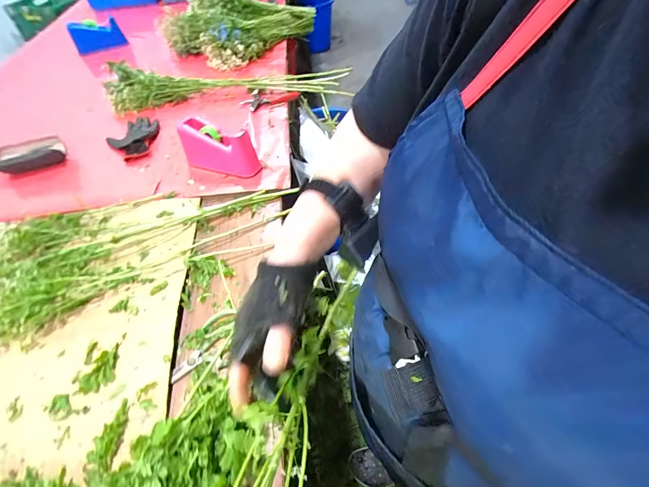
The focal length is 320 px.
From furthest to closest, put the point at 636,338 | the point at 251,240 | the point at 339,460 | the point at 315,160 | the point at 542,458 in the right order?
the point at 315,160 > the point at 339,460 > the point at 251,240 > the point at 542,458 > the point at 636,338

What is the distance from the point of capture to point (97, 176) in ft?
2.822

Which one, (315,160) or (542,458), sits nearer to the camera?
(542,458)

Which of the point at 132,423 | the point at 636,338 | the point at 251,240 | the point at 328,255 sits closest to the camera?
the point at 636,338

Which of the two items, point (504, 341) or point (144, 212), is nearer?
point (504, 341)

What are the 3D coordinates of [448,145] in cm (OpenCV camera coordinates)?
(7.1, -5.6, 18.4)

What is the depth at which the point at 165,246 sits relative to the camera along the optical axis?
692mm

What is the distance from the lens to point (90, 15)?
1474mm

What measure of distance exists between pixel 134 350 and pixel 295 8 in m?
1.585

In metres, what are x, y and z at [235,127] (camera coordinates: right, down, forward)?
(-0.310, -0.404, 1.123)

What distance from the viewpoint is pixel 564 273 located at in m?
0.127

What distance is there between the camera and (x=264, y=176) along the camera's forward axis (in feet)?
2.671

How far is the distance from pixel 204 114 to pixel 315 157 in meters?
0.407

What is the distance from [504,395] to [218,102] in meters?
1.193

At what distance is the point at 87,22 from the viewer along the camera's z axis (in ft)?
4.761

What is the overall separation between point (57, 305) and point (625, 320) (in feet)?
2.433

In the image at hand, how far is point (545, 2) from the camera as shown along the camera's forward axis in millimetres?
160

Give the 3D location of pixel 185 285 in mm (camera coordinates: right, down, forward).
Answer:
(-267, 80, 619)

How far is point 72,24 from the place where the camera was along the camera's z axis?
1.408 m

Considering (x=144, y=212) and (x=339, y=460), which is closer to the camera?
(x=144, y=212)

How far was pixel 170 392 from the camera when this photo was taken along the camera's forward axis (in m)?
0.506

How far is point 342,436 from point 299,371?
2.971ft

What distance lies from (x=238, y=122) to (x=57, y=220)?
623 mm
